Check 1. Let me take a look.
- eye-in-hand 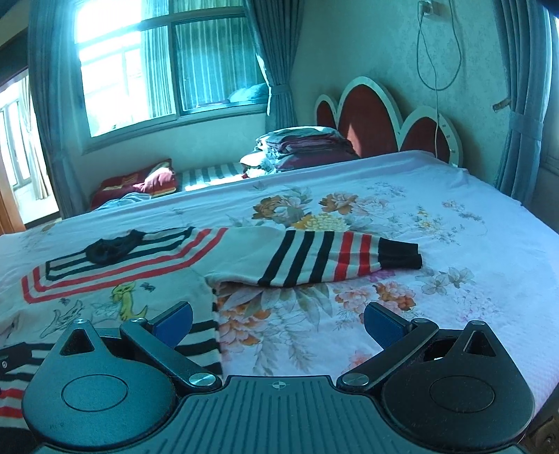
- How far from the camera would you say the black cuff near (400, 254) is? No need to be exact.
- approx. 421 millimetres
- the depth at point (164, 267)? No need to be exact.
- approx. 445 millimetres
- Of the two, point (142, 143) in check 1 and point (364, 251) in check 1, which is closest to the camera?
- point (364, 251) in check 1
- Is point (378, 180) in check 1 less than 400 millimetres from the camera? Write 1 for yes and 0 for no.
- 0
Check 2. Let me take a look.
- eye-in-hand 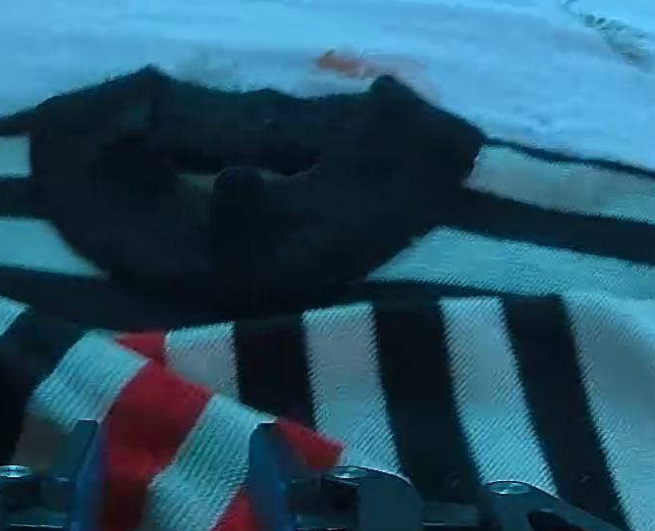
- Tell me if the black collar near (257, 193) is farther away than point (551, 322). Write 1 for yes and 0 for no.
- 1
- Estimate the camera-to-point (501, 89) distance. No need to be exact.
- approx. 292 millimetres
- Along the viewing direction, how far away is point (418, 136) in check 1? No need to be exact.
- approx. 1077 millimetres
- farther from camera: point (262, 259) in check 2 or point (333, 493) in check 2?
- point (262, 259) in check 2
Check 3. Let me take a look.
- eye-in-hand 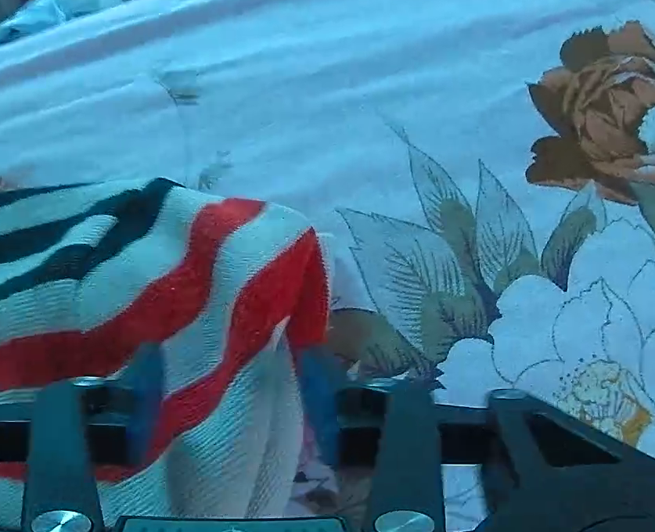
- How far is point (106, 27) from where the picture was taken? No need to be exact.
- approx. 409 millimetres
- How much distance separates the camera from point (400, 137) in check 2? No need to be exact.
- approx. 254 millimetres
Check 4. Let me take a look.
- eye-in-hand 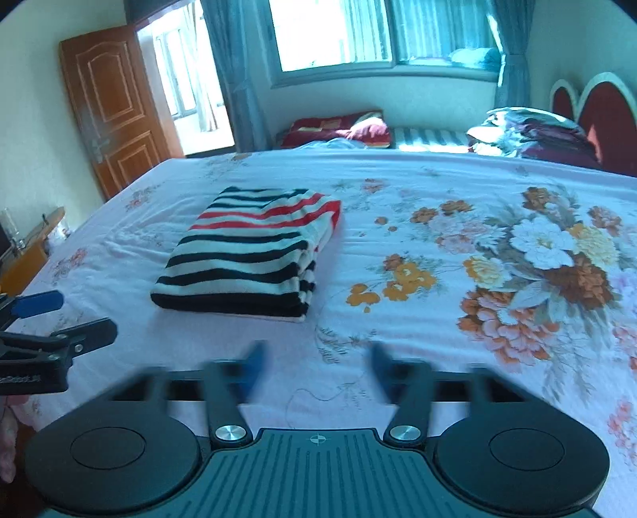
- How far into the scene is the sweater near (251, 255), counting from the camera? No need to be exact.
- approx. 377 millimetres
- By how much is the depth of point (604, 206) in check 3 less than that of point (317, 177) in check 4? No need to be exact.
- 413 millimetres
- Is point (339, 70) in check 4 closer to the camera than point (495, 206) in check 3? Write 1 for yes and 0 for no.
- 0
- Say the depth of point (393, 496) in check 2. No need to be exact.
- approx. 90 millimetres
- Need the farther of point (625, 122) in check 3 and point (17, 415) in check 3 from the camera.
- point (625, 122) in check 3
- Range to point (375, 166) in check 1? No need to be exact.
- approx. 787 millimetres
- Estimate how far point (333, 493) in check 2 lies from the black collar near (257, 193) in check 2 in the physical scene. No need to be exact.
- approx. 153 millimetres
